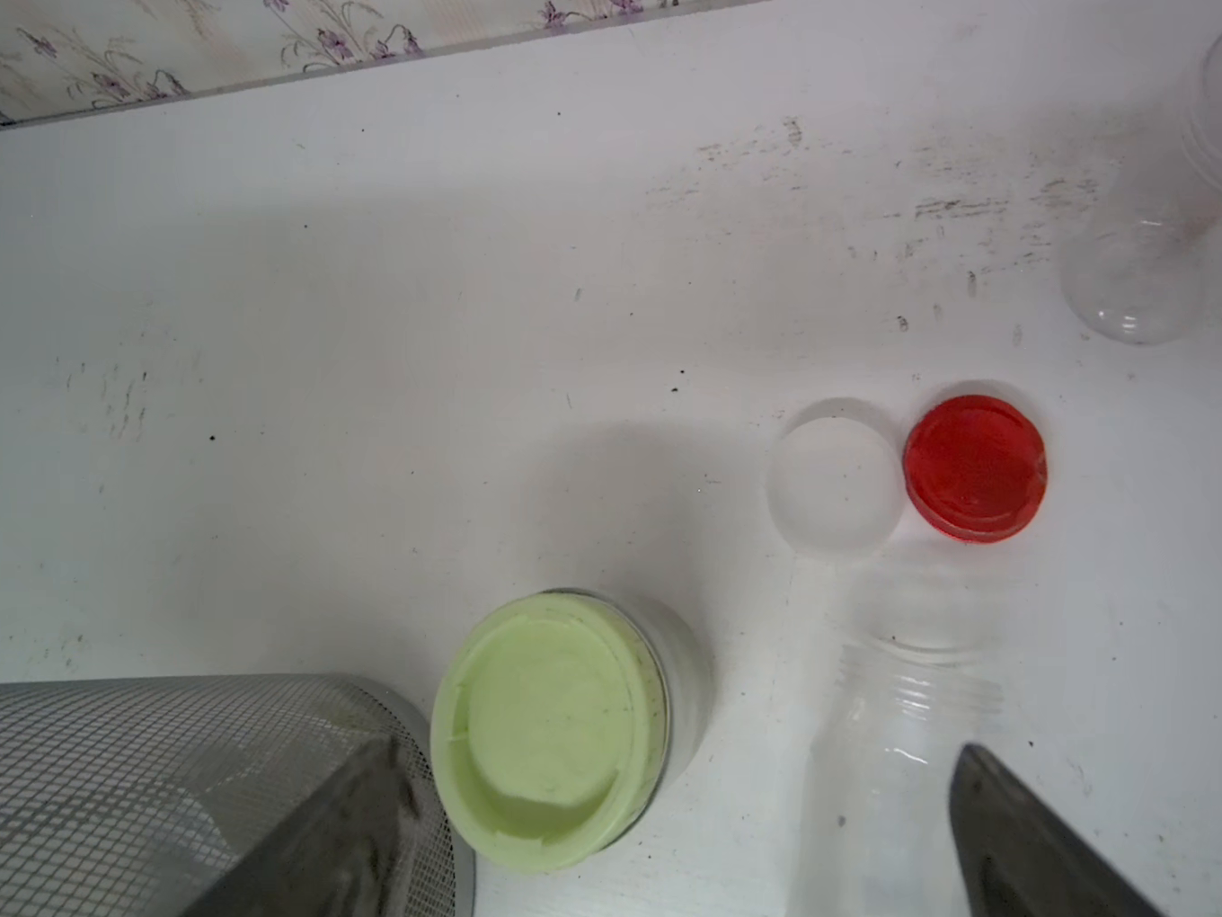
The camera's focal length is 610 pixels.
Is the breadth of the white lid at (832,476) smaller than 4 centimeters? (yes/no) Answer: No.
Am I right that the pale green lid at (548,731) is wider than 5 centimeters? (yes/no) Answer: Yes.
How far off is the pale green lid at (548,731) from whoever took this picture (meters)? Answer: I'd say 0.206 meters.
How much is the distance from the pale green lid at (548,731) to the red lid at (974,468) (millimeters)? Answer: About 213 millimeters, straight-line.
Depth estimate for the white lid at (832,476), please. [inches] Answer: I'd say 11.7 inches.
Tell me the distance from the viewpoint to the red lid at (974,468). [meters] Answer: 0.281 meters or so.
